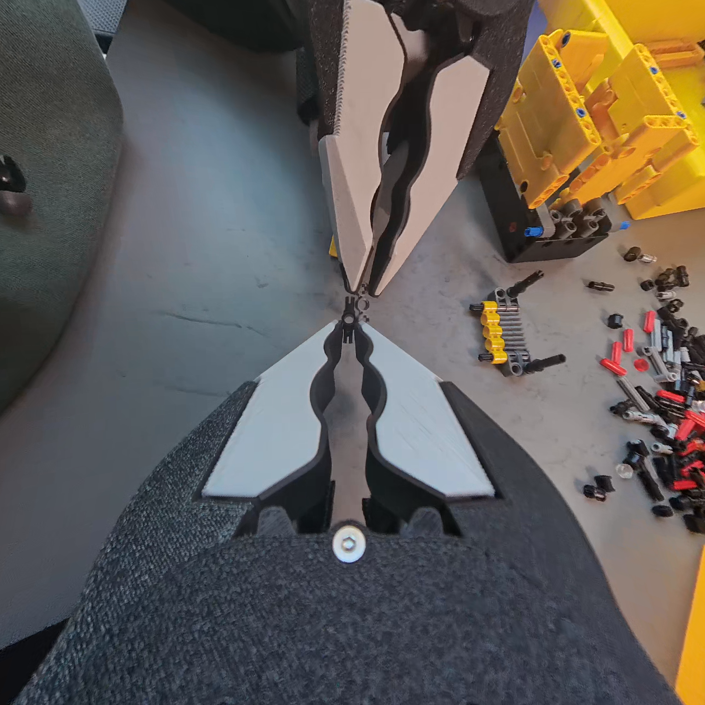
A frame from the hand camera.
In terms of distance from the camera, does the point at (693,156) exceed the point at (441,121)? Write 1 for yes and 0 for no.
1
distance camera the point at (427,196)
The camera sees the point at (427,196) at a depth of 13.5 cm.
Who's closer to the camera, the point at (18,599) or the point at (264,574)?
Between the point at (18,599) and the point at (264,574), the lens is nearest to the point at (264,574).
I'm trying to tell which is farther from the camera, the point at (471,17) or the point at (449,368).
As for the point at (471,17) and the point at (449,368), the farther away is the point at (449,368).
